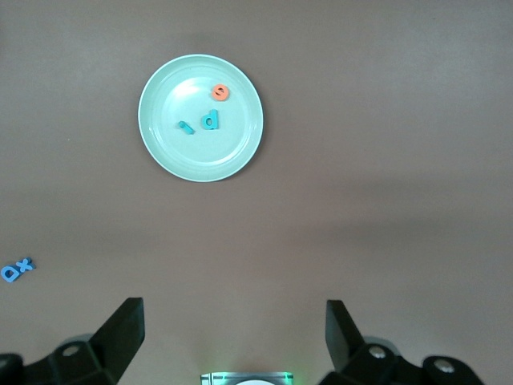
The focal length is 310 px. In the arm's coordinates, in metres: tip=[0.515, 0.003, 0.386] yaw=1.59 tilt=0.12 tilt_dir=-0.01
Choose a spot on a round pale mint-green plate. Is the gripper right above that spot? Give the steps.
Round pale mint-green plate: at (177, 92)
Going straight down, the gripper lands at: (250, 176)
Gap right in the picture: about -0.116 m
Gap up in the picture: about 0.141 m
Picture right, in the arm's axes = (cos(yaw), sin(yaw)) = (cos(1.59), sin(1.59)) = (-0.019, 1.000)
Picture up, in the arm's axes = (-sin(yaw), cos(yaw)) = (-1.000, -0.019)
Move = gap right * picture right + gap up * picture up = -0.116 * (-0.019, 1.000) + 0.141 * (-1.000, -0.019) = (-0.139, -0.119) m
Target = tip + move = (0.515, 0.003) + (-0.139, -0.119) = (0.376, -0.116) m
Length of the move = sqrt((-0.139)^2 + (-0.119)^2) = 0.183 m
Lined up (within 0.02 m)? 0.183 >= 0.02, so no
